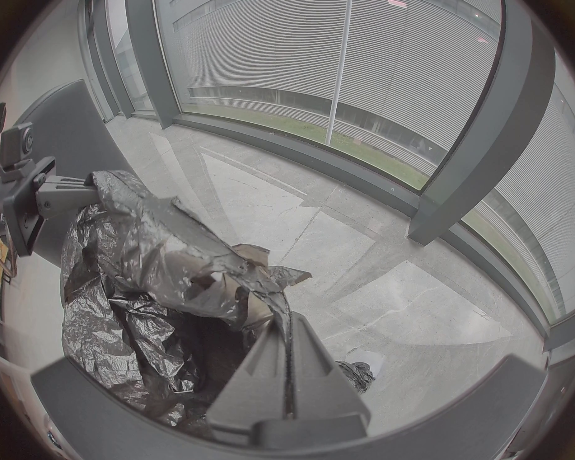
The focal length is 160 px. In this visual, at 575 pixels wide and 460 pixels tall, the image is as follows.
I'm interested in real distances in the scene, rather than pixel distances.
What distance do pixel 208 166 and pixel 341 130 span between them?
49.5cm

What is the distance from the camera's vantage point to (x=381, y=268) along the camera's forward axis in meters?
0.364

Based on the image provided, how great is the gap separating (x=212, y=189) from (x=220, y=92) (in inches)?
20.22

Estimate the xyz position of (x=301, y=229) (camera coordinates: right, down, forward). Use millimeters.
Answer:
(36, -2, 419)

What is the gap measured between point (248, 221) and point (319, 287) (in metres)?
0.248

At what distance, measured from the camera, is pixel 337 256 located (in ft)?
1.246

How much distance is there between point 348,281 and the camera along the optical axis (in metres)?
0.348

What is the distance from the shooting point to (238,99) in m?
0.560

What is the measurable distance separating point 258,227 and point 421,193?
1.723 feet

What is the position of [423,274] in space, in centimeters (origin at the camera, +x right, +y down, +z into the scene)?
(36.9, 12.1, 34.9)

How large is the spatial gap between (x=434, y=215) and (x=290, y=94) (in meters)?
0.565

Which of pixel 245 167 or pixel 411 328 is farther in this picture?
pixel 245 167

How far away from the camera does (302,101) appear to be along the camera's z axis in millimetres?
445

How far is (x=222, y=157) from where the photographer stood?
58.3 cm

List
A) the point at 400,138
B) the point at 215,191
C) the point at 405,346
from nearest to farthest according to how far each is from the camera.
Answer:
the point at 405,346 < the point at 400,138 < the point at 215,191

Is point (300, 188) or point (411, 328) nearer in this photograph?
point (411, 328)

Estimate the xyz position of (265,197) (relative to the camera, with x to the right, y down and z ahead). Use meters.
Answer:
(-0.066, -0.098, 0.475)

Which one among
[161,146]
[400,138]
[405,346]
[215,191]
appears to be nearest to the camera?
[405,346]

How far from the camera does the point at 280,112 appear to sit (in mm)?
522

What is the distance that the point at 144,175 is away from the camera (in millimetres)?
553

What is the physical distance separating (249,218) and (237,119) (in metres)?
0.556

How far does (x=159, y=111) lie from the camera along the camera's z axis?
709 millimetres

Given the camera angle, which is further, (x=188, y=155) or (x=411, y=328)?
(x=188, y=155)
